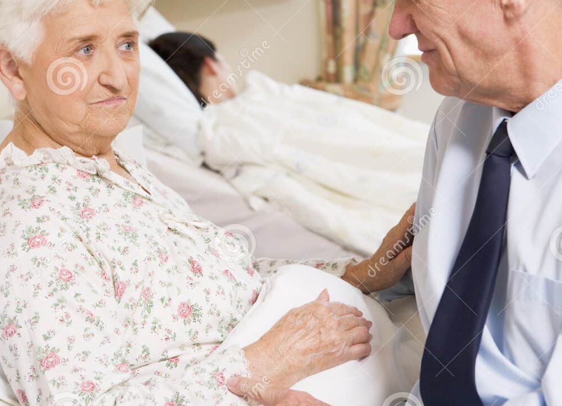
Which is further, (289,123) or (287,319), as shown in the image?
(289,123)

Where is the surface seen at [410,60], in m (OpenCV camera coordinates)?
(0.74, -0.81, 4.51)

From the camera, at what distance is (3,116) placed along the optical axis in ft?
8.54

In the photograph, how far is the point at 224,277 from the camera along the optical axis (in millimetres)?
1315

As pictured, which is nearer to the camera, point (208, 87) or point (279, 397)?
point (279, 397)

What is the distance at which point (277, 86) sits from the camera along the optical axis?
10.2 feet

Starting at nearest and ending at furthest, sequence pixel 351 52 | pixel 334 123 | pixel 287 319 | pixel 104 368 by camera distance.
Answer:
pixel 104 368
pixel 287 319
pixel 334 123
pixel 351 52

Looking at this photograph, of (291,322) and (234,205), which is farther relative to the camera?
(234,205)

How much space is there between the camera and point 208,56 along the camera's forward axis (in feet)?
9.97

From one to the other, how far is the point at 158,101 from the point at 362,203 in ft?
2.51

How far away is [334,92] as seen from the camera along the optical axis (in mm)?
4420

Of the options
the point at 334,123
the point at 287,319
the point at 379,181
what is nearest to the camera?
the point at 287,319

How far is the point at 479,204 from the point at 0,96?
1.98 meters

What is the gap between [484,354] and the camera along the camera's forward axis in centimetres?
106

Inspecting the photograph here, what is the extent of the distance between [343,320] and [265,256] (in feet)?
2.64

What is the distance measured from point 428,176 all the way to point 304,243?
2.50 ft

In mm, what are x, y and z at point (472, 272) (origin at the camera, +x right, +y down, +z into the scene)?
(258, 94, 1078)

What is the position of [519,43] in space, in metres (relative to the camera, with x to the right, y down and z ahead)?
(0.31, -0.21, 1.03)

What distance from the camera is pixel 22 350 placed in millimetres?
1044

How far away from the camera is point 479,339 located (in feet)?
3.41

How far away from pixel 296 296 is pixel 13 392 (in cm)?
45

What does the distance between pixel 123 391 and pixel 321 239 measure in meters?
1.09

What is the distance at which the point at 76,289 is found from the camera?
3.54ft
